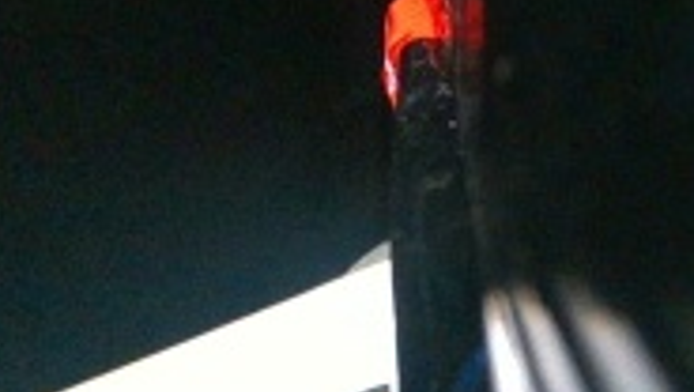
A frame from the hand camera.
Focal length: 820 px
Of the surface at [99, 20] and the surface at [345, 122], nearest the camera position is the surface at [99, 20].
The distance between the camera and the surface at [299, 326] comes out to 48.1 centimeters.
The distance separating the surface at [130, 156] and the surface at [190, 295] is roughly 23.6 centimeters.
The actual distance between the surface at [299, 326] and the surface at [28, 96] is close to 71.1 centimeters.
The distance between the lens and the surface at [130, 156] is 116.6 centimeters.
